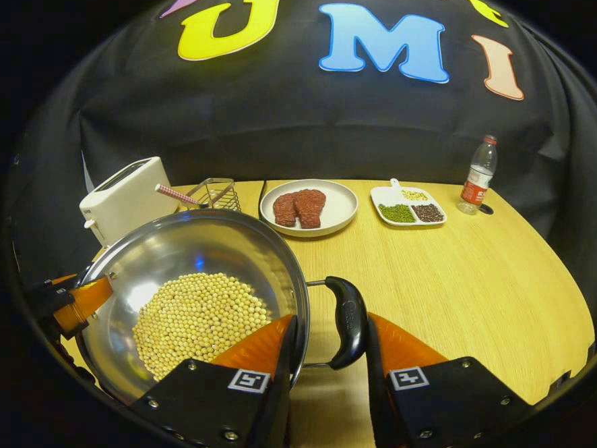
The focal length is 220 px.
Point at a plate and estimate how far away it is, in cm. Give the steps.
Position in the image: (337, 212)
Edge pixels: (259, 208), (358, 208)
Apparent size = 358 - 259 = 99 px
Real size ≈ 21.1 cm
Distance from the camera = focal length * real size / apparent size = 220 * 21.1 / 99 = 46.9 cm
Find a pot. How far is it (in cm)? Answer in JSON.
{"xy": [196, 276], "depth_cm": 22.6}
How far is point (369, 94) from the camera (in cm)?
44.6
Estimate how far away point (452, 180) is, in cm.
59.2
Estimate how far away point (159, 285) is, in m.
0.207
